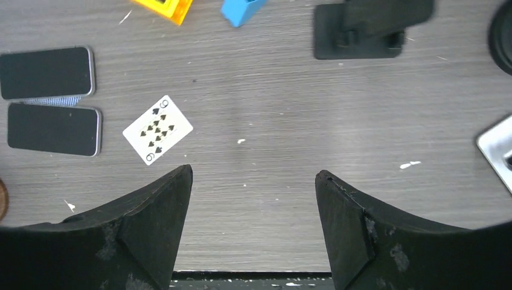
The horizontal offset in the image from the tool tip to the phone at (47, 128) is 308 millimetres to the left.
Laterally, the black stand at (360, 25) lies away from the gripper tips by 114 millimetres to the right.
